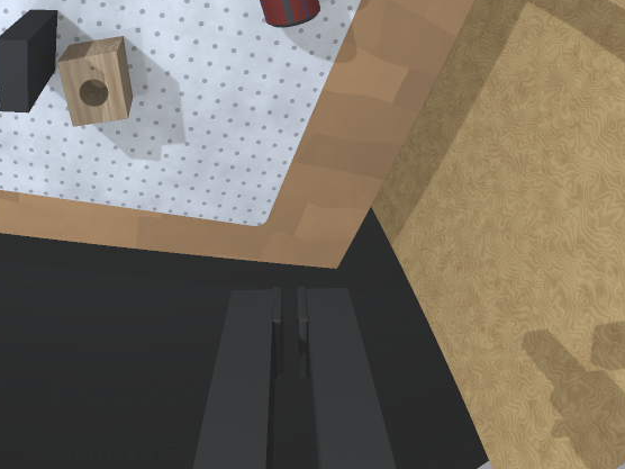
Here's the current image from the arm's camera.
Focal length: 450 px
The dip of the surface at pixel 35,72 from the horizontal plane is 90°.
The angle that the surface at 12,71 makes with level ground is 0°.
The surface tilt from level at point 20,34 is 90°.
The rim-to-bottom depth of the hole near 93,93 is 4.5 centimetres.
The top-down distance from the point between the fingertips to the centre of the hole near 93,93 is 14.3 centimetres.
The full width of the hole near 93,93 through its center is 2.8 centimetres.
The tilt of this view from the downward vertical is 45°.
